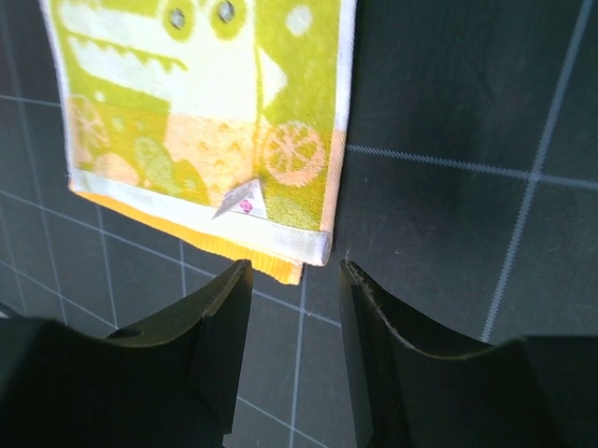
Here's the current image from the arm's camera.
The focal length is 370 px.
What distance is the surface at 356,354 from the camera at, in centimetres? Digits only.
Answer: 10.9
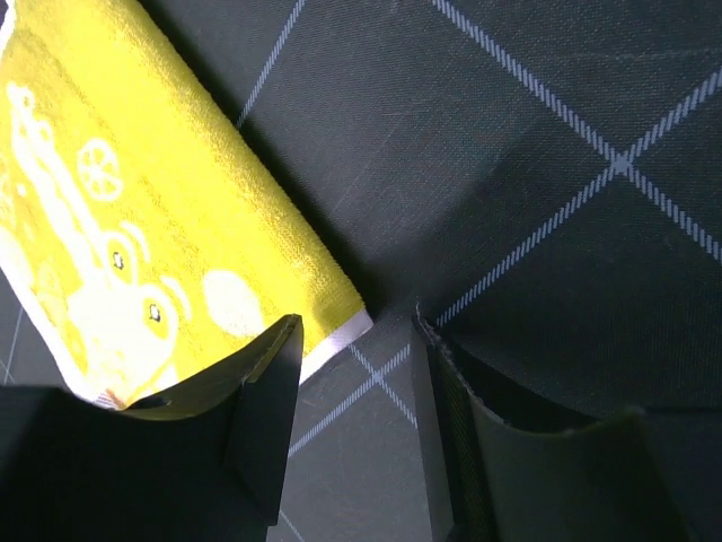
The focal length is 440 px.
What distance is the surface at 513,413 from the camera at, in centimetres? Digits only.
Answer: 6.8
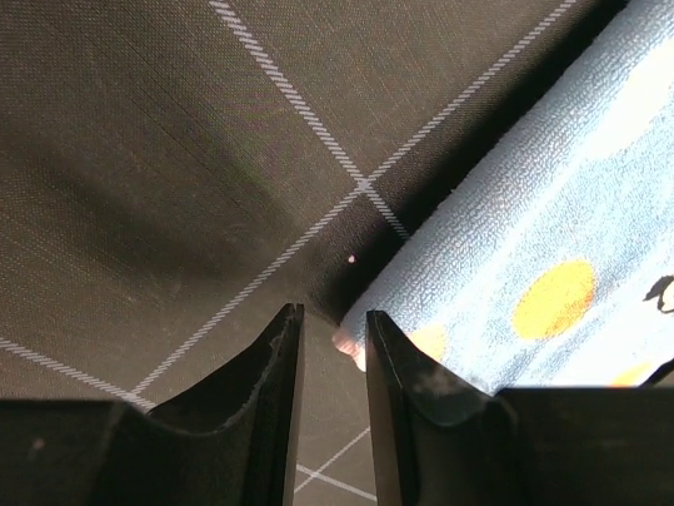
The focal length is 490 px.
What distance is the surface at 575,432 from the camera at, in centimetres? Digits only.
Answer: 3.2
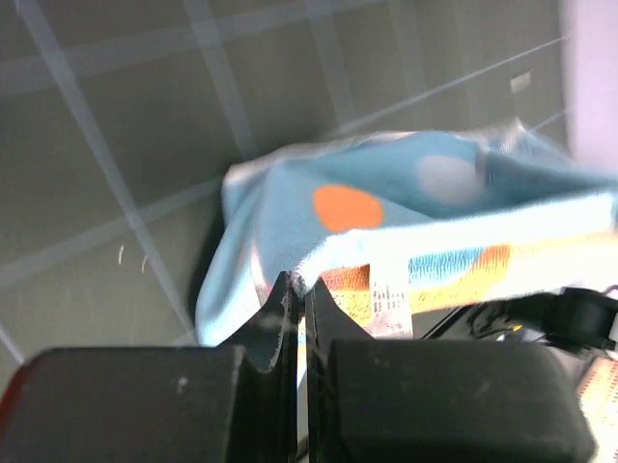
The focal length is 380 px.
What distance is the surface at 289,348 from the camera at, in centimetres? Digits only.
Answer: 8.1
